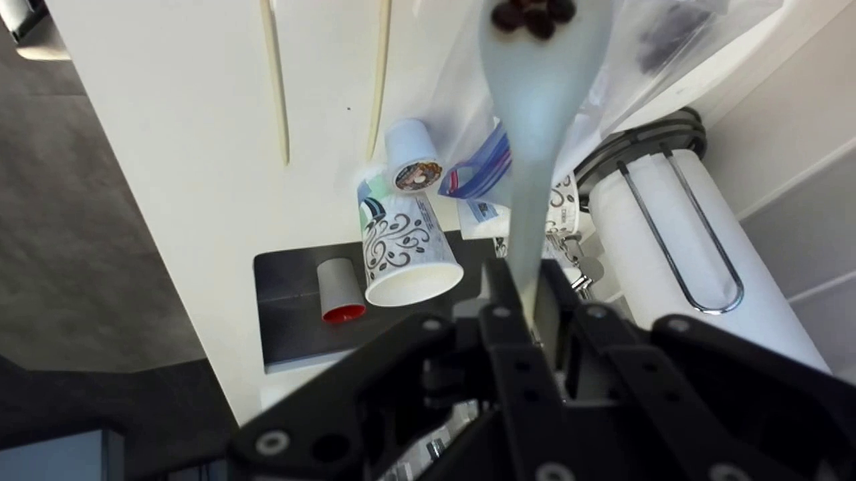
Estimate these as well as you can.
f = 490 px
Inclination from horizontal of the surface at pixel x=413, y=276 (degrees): 2 deg
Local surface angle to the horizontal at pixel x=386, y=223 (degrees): 86 deg
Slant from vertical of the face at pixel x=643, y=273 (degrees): 1 deg
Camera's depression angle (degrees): 24 deg
